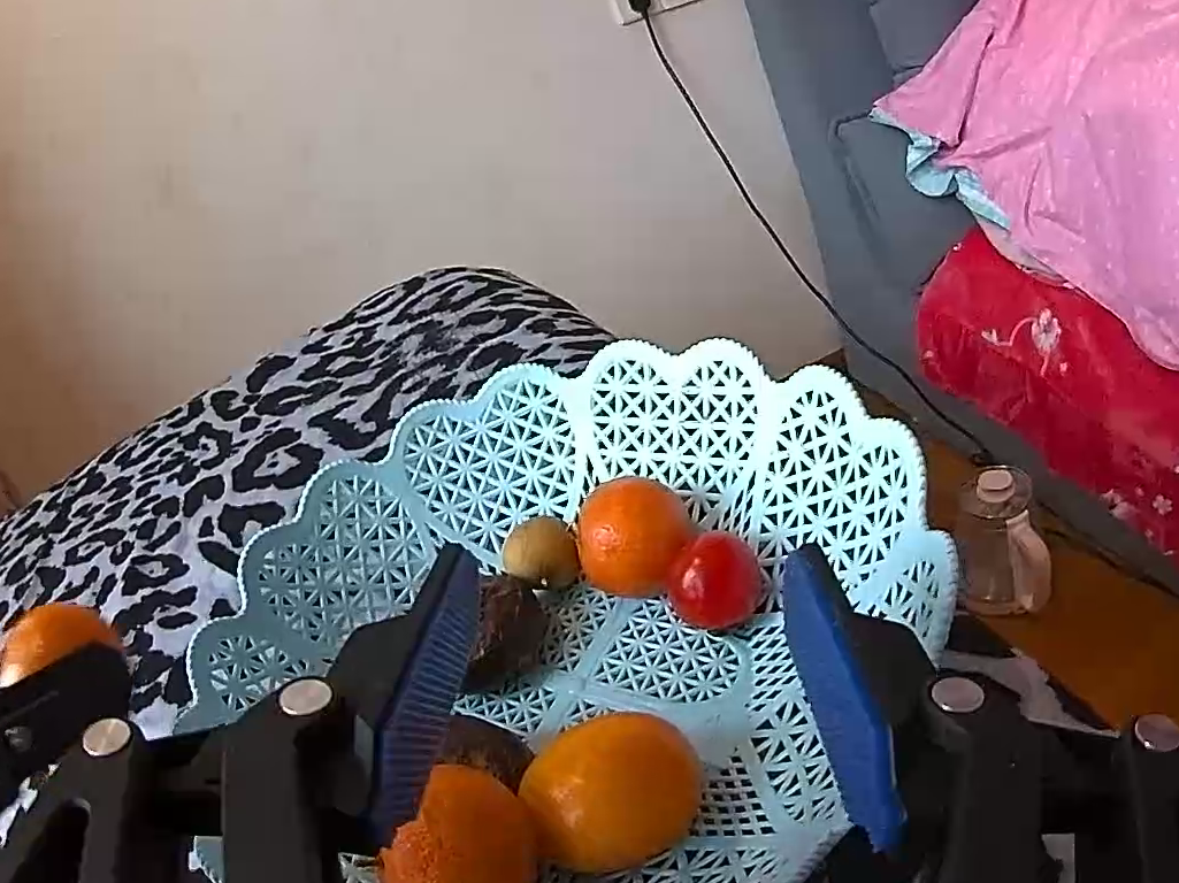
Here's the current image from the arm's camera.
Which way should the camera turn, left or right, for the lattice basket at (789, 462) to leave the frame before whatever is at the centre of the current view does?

left

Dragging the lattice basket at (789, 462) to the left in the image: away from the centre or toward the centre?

toward the centre

